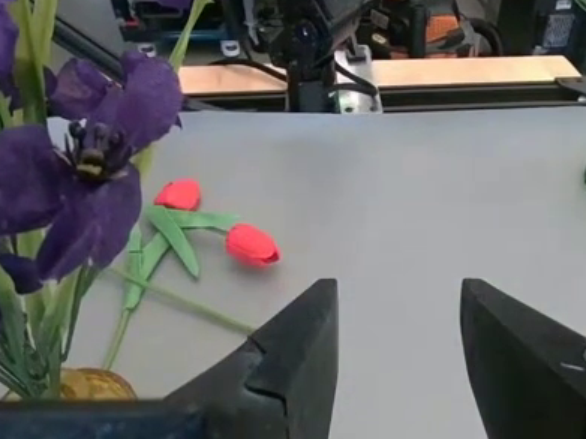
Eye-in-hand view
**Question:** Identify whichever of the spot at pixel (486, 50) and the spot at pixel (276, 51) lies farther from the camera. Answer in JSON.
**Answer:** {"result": "spot at pixel (486, 50)"}

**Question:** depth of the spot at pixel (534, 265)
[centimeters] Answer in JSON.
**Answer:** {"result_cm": 40.2}

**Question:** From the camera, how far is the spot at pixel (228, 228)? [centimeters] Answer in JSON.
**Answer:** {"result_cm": 44.9}

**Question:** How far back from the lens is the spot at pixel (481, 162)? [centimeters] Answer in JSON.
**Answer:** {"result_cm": 50.0}

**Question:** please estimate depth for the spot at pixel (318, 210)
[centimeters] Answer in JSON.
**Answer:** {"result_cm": 46.9}

